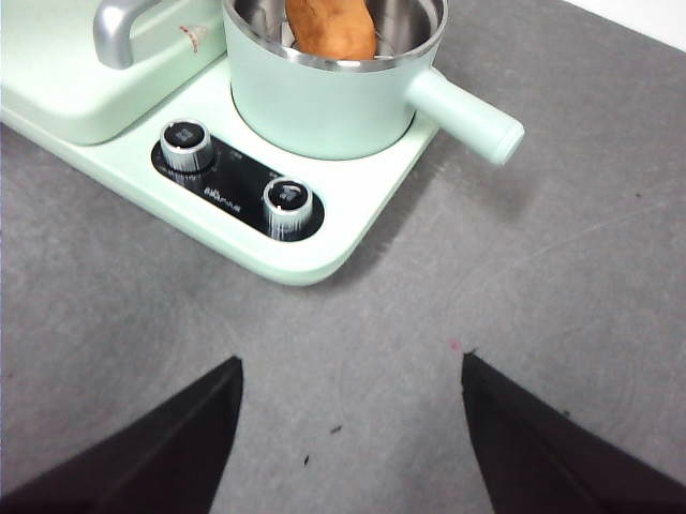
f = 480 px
What is the depth gap between the gripper fingertips and the lid at (x=58, y=86), along the approach direction only in cm? Roughly is fine. Leave out the unit. 24
How much more must the gripper move forward for its fingers to be level with the potato in cm? Roughly is fine. Leave out the unit. 26
In the image seen by the wrist camera, must the arm shift upward or downward to aim at the lid at (x=58, y=86)? up
Should you shift left or right to be lined up with the lid at (x=58, y=86)? left
